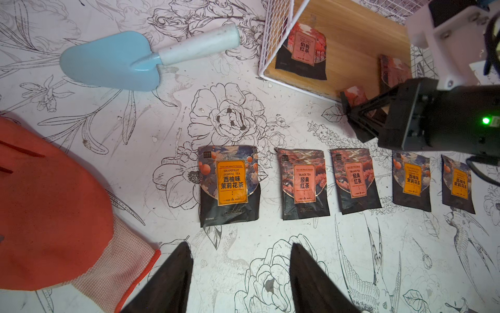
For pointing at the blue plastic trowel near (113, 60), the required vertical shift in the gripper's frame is up.
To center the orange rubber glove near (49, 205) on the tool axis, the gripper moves 181 millimetres to the left and 27 millimetres down.
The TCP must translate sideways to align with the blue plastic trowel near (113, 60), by 147 millimetres to the left.
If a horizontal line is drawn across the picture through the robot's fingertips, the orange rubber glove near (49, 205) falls above it.
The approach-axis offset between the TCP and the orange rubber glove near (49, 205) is 63 millimetres.
